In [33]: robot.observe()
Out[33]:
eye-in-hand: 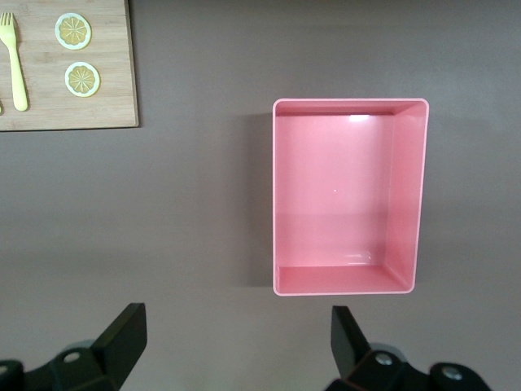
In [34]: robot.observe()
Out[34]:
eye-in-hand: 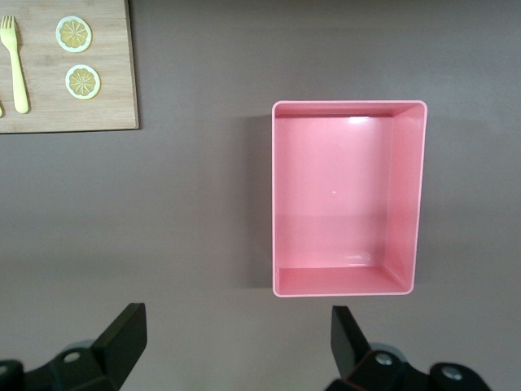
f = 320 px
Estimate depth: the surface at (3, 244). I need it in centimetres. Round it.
about 62 centimetres
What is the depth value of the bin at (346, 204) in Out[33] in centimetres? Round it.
about 61 centimetres
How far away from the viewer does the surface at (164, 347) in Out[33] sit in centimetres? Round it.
about 66 centimetres
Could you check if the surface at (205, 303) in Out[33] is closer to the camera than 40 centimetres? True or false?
false
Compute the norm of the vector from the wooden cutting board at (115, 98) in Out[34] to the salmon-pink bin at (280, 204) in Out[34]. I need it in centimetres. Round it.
about 36 centimetres
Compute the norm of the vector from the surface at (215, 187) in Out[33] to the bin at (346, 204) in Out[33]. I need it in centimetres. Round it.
about 25 centimetres
